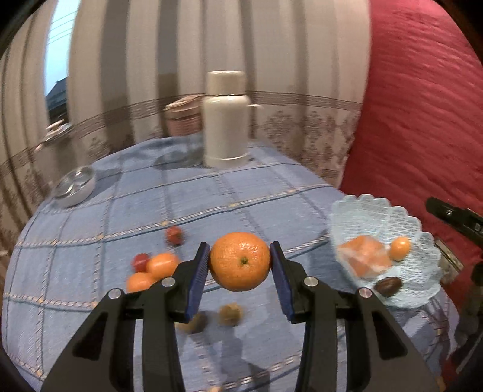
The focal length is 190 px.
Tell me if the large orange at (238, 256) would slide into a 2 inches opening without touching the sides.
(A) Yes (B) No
(A) Yes
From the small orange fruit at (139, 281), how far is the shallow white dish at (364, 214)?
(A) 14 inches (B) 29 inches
(A) 14 inches
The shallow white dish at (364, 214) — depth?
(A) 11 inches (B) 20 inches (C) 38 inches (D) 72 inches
(A) 11 inches
